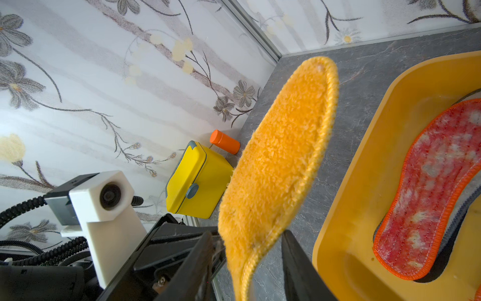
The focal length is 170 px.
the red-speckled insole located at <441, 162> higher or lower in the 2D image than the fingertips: higher
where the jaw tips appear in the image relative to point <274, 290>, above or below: above
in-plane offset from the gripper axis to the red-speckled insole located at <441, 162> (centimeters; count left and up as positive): (-25.9, -2.9)
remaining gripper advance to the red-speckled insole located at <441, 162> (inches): 5.1
